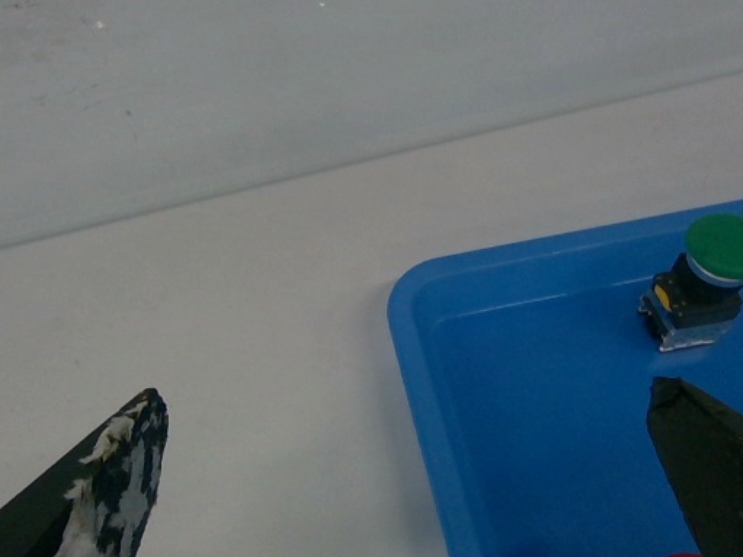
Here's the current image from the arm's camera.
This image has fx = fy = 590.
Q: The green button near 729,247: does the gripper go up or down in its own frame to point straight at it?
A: down
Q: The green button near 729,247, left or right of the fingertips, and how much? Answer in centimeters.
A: right: 15.8
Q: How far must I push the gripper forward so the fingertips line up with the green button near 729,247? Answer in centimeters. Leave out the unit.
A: 16.1
